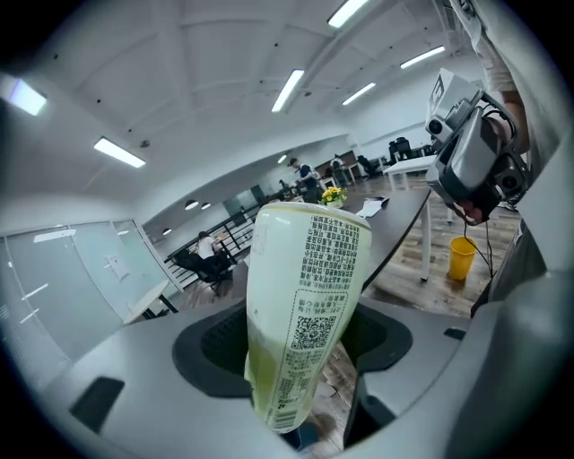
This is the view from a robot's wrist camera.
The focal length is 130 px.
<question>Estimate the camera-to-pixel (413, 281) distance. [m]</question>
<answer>Around 0.94 metres.</answer>
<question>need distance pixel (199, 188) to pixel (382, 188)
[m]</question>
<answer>~5.24 metres</answer>
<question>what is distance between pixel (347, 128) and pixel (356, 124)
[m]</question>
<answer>Straight line: 0.53 metres.</answer>
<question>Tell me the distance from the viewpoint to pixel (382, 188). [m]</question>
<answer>3.53 metres from the camera.</answer>
